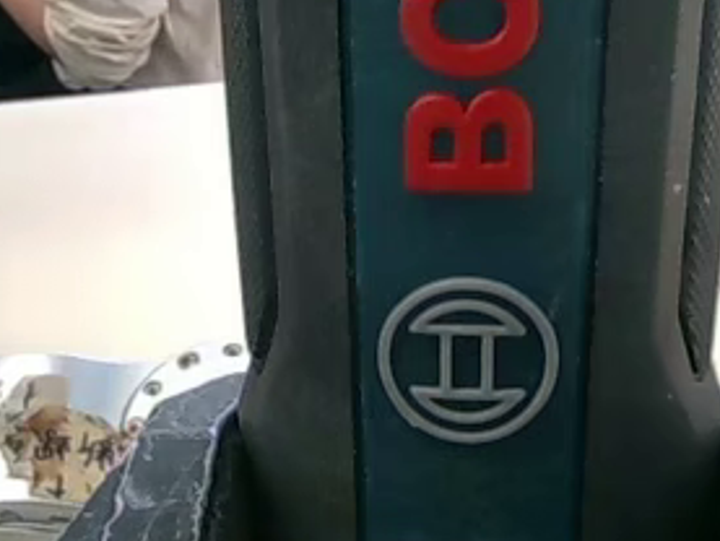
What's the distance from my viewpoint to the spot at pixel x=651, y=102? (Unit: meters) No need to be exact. 0.06
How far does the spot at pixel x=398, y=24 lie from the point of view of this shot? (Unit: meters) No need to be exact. 0.06
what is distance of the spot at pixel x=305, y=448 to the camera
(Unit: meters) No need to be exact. 0.07
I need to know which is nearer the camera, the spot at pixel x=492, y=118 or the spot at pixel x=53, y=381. spot at pixel x=492, y=118
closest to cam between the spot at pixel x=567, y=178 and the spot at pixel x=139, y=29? spot at pixel x=567, y=178
